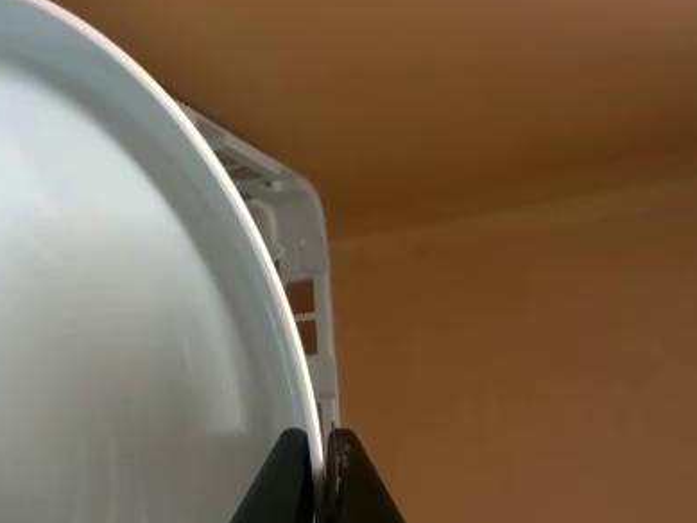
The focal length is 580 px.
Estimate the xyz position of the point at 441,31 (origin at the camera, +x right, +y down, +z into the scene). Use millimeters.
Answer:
(51, -127, 320)

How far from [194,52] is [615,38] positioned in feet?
0.798

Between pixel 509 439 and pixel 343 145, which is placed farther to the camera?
pixel 509 439

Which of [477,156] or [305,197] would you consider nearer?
[305,197]

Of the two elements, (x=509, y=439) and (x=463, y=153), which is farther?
(x=509, y=439)

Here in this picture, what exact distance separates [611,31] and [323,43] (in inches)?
6.47

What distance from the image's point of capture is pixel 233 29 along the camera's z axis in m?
0.301

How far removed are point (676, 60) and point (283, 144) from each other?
0.266 metres

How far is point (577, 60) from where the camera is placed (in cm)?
35.9

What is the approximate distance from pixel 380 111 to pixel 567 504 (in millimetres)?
400

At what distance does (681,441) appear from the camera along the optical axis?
0.526 m

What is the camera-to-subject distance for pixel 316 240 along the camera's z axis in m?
0.461

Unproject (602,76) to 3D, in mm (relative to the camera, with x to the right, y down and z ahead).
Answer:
(164, -121, 381)

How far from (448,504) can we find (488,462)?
0.189 feet

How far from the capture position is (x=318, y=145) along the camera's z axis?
17.51 inches

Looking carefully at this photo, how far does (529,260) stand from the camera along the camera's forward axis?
598 mm

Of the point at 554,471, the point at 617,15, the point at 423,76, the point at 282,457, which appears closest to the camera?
the point at 282,457

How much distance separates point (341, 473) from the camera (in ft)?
0.248

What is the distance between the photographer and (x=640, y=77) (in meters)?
0.389

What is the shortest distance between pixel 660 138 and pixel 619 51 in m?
0.165

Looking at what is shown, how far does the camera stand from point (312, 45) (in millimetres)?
322

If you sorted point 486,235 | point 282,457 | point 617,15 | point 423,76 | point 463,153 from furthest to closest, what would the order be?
point 486,235
point 463,153
point 423,76
point 617,15
point 282,457

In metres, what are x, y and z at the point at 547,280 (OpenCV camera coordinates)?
(0.196, 0.018, 0.589)
